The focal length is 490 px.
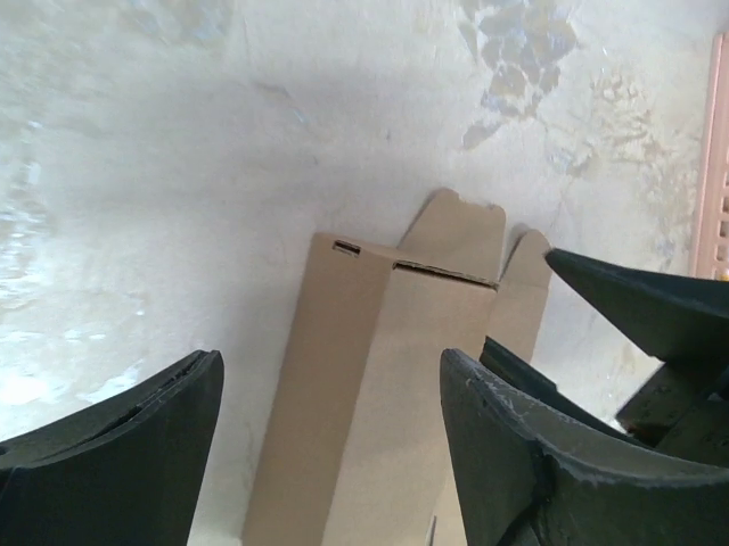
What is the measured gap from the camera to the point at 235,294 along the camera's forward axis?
0.247 metres

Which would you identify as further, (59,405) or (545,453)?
(59,405)

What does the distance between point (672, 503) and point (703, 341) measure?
195mm

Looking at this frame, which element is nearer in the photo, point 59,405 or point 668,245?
point 59,405

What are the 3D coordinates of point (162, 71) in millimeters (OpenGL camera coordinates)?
(-89, 88, -212)

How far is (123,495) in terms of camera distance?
83 mm

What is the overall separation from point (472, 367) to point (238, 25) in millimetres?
191

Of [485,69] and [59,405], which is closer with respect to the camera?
[59,405]

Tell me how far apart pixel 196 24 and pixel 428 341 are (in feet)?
0.561

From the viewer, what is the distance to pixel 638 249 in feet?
1.329

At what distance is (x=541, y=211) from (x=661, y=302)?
14.8 cm

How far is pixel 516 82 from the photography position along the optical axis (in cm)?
30.9

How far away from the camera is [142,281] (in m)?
0.224

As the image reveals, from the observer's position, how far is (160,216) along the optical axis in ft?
0.731

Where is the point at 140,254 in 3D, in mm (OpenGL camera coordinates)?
(-103, 9, -222)

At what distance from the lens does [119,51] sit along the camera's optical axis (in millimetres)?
203

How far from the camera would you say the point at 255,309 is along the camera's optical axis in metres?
0.254

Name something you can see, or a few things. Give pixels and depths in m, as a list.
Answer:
- folded box [377, 377]: 0.185 m
